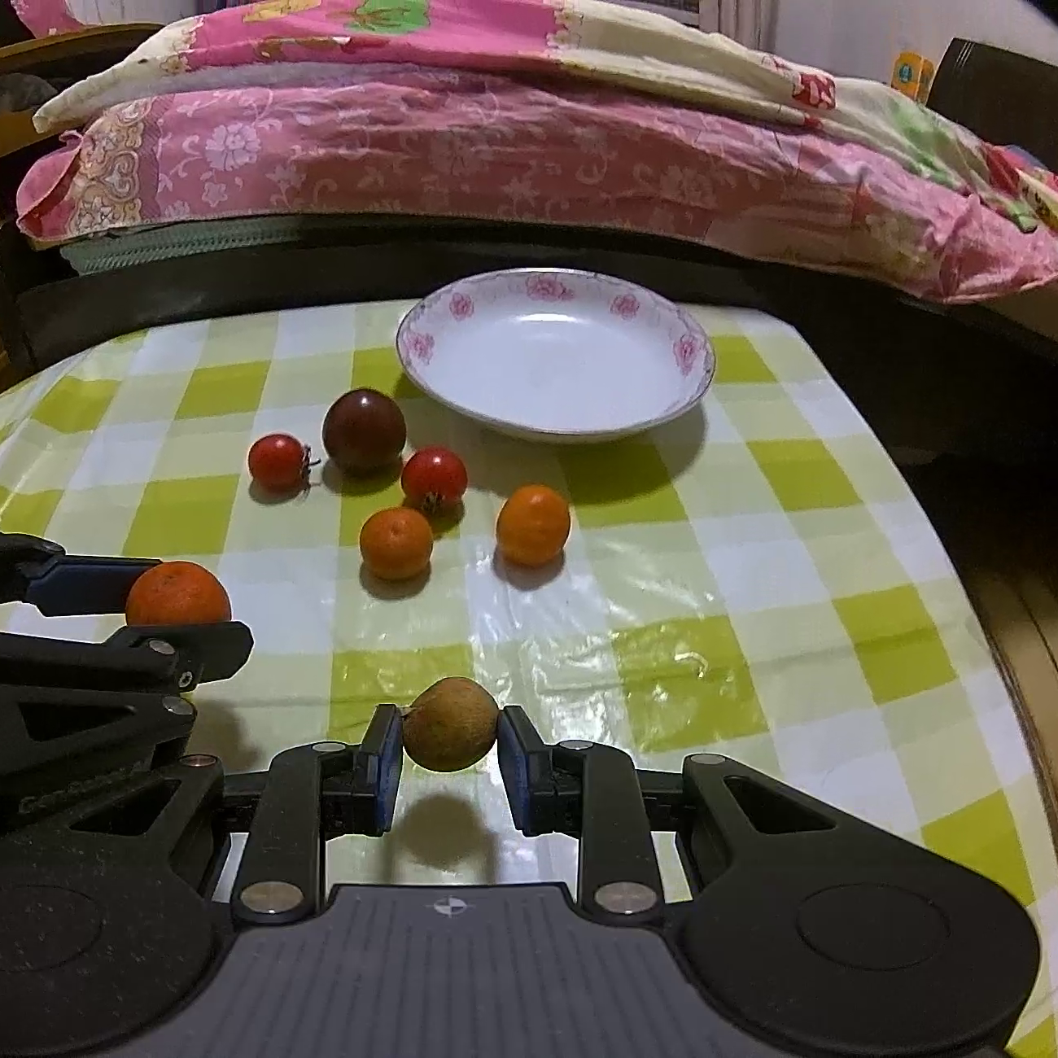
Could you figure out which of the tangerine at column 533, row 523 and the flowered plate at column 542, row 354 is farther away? flowered plate
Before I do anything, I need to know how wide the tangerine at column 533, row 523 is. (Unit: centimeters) 3.0
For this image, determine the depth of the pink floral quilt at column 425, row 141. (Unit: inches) 13.1
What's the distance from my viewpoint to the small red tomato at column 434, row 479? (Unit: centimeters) 26.6
